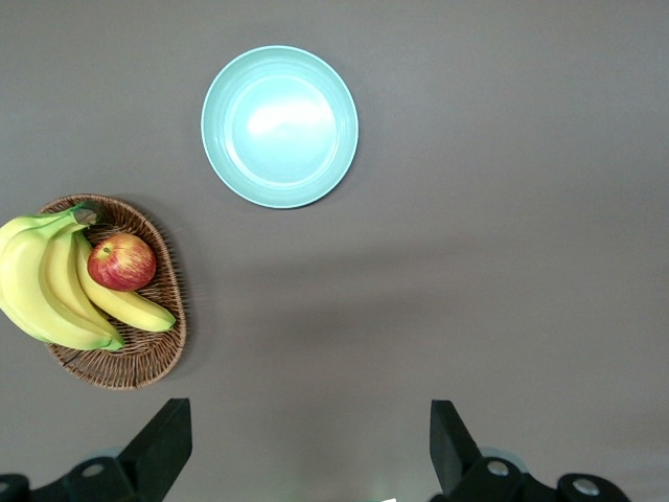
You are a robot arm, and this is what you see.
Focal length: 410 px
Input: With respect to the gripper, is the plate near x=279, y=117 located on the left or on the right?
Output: left
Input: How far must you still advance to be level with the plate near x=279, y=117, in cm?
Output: 38.0
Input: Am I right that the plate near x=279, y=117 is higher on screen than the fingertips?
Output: yes
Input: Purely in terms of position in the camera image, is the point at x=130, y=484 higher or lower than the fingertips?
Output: lower
